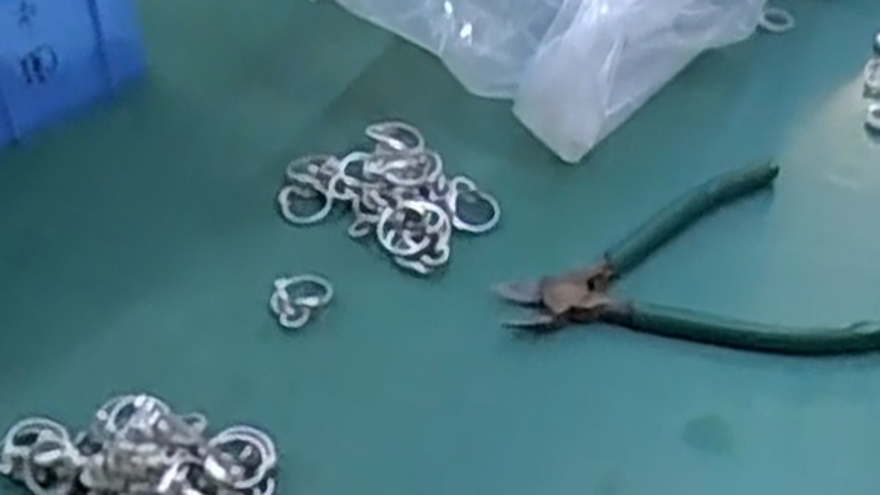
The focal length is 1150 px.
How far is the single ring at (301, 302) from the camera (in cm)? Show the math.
Edge pixels: (268, 300), (331, 300)
Real size ≈ 2.6 cm
Apparent size = 331 − 268 = 63 px
Depth = focal length × real size / apparent size = 1150 × 2.6 / 63 = 47.5 cm
